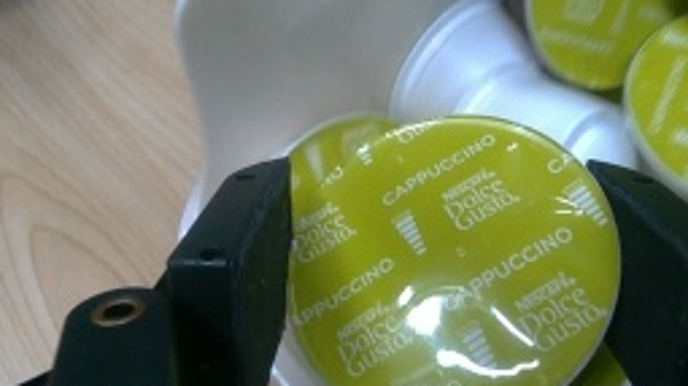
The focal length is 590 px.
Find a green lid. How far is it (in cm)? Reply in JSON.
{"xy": [454, 260], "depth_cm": 8.2}
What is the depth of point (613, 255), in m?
0.080
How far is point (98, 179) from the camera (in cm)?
21.3
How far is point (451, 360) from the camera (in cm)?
7.8
